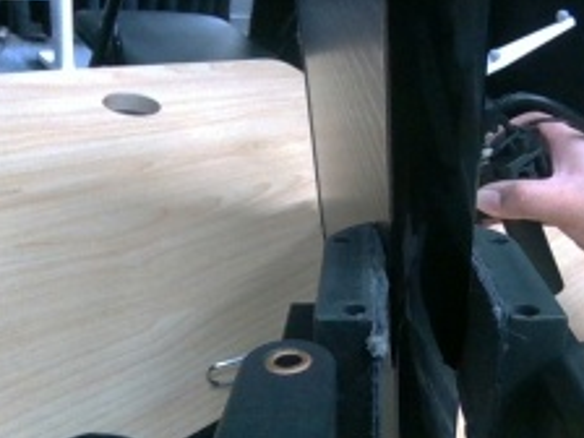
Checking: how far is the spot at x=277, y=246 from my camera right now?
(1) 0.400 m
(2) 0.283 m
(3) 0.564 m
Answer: (1) 0.400 m
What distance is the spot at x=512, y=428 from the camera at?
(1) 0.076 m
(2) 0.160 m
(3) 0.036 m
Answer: (1) 0.076 m
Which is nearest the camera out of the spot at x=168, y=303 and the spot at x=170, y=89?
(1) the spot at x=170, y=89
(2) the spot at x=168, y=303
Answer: (2) the spot at x=168, y=303
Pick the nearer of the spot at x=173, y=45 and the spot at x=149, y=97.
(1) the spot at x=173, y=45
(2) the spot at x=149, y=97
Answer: (2) the spot at x=149, y=97
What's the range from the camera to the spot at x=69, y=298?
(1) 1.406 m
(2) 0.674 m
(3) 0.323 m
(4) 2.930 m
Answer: (3) 0.323 m
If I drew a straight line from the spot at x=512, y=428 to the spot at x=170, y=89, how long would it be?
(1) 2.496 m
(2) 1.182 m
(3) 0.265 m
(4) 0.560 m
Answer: (4) 0.560 m
